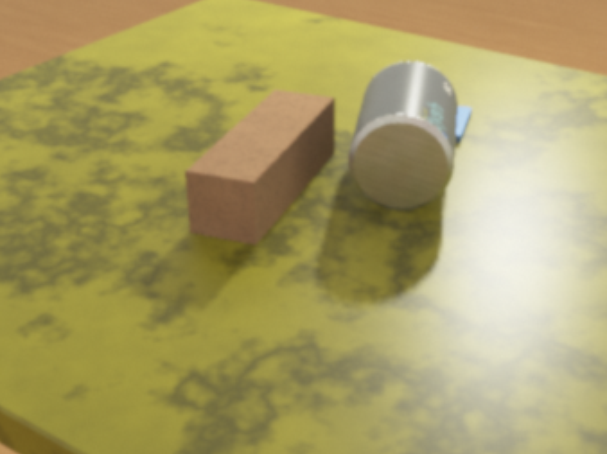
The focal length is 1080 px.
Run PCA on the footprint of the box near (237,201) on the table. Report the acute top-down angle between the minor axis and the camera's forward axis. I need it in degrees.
68°.
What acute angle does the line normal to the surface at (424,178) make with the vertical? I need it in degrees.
90°.
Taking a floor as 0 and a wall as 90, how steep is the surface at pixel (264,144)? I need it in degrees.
0°.
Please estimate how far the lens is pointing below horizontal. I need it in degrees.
29°.
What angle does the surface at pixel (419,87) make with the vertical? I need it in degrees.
76°.
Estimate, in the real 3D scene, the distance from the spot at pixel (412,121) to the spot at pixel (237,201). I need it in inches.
5 inches.
